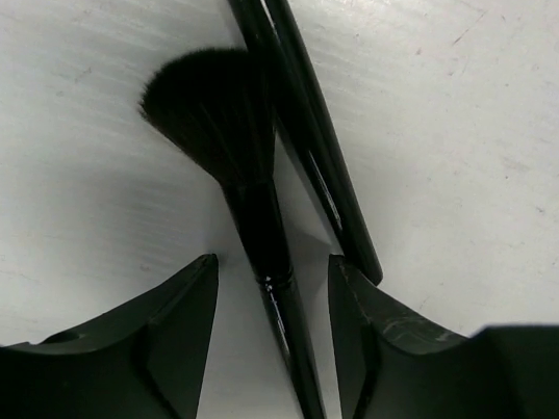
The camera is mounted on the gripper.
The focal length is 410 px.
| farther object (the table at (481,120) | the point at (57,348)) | the table at (481,120) |
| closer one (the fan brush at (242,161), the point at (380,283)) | the fan brush at (242,161) |
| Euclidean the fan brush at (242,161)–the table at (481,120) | 8 cm |
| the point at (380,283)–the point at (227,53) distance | 10 cm |
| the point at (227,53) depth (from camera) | 11 cm |
